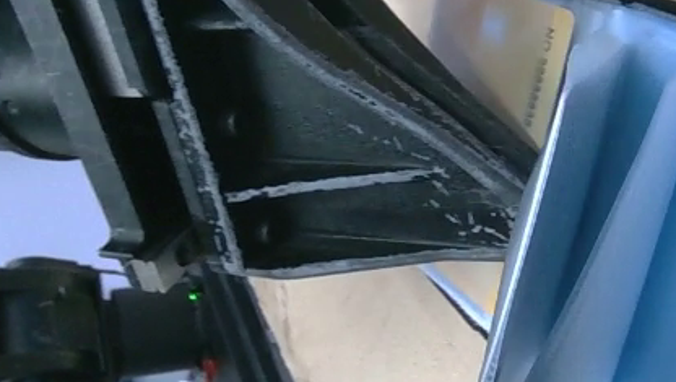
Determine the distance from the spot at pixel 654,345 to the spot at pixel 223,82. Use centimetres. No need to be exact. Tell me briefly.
Close to 11cm.
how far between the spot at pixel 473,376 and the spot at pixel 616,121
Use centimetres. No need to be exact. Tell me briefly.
About 11cm, straight-line.
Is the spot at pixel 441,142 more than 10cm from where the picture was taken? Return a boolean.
true
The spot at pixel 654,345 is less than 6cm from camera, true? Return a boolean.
false
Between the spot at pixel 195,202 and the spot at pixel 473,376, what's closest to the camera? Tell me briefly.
It's the spot at pixel 195,202.
